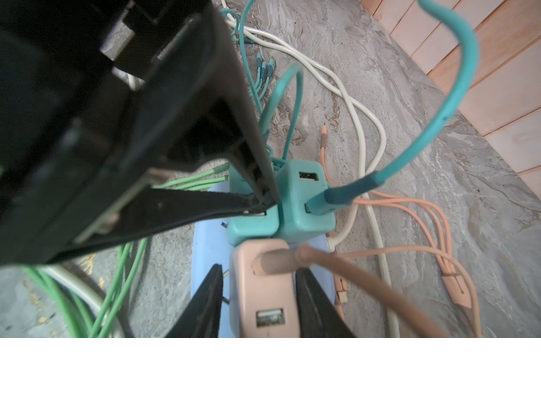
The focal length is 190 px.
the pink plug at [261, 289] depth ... 8.1 centimetres
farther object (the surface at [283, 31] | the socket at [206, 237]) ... The surface at [283, 31]
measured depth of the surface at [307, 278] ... 7.9 centimetres
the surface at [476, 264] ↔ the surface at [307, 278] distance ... 23.0 centimetres
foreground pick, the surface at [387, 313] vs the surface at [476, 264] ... The surface at [387, 313]
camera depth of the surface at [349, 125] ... 24.5 centimetres
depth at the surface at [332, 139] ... 22.9 centimetres
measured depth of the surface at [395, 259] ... 17.7 centimetres
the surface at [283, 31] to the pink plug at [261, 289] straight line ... 35.5 centimetres
